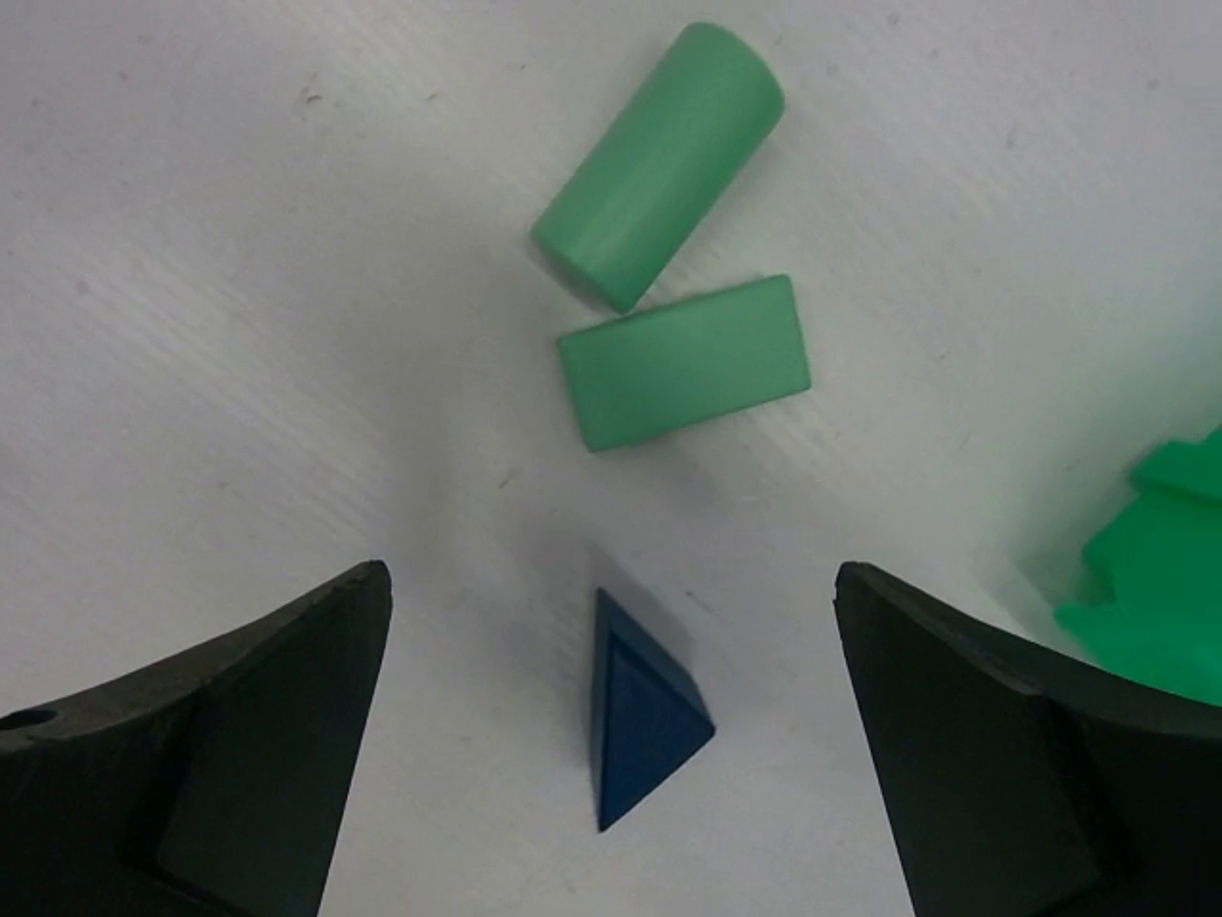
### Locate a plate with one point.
I'd need a view that shows the plate, and this one doesn't.

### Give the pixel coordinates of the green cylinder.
(x=659, y=167)

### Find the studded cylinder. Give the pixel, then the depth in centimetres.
I don't see any studded cylinder in this image.

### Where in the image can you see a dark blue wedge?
(x=640, y=717)

